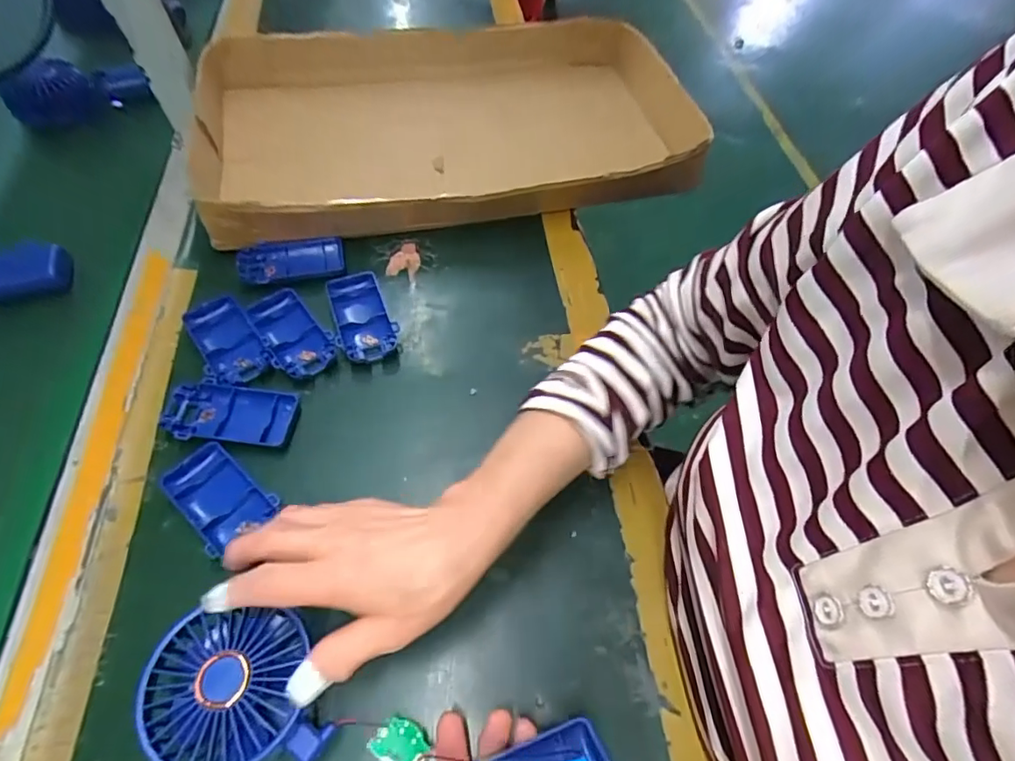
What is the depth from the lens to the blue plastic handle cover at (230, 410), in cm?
39.7
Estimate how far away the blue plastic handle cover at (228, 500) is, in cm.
36.4
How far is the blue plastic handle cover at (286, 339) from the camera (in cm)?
43.9
